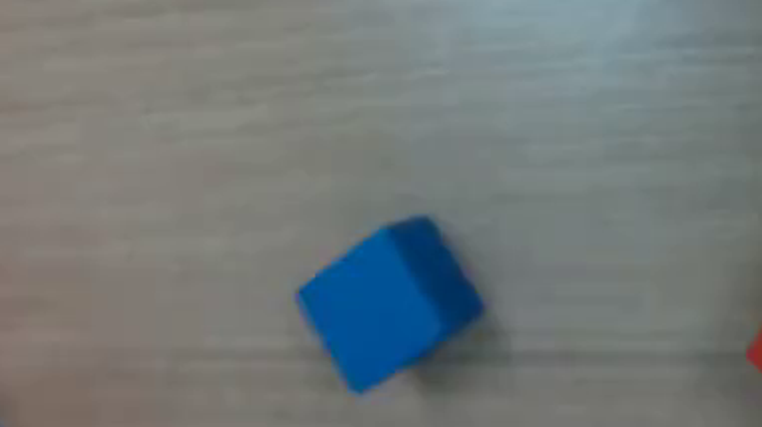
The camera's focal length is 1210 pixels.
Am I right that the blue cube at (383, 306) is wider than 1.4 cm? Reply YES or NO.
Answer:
YES
